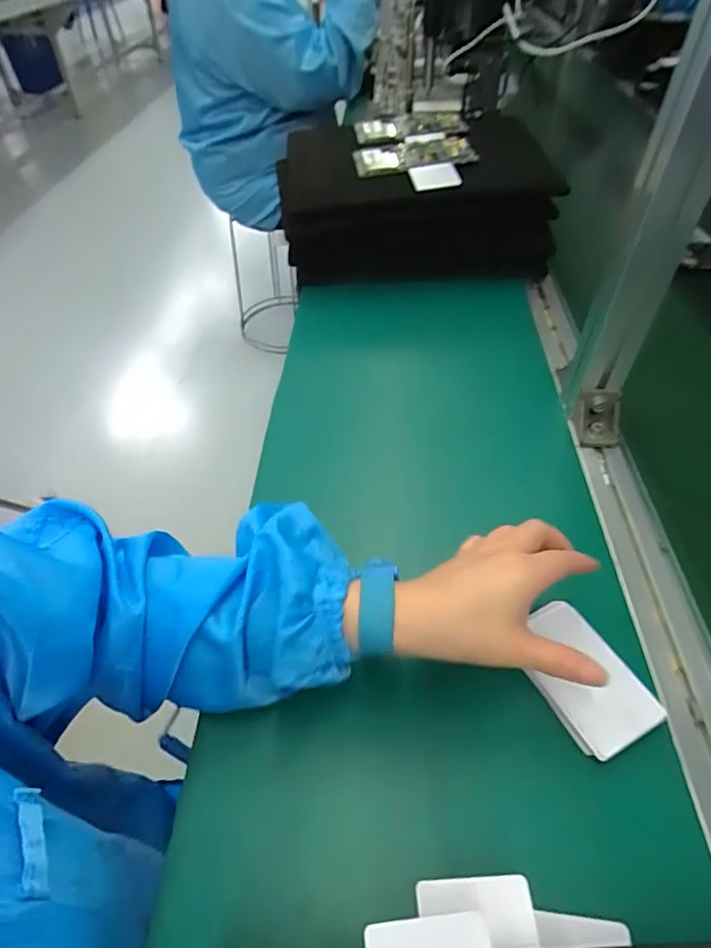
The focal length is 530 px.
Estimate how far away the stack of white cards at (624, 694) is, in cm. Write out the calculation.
Opposite edges: (531, 614), (634, 743)
True span ≈ 10.8 cm
Apparent span = √((634 − 531)² + (743 − 614)²) = 165 px
Depth = focal length × true span ÷ apparent span = 530 × 10.8 ÷ 165 = 34.7 cm
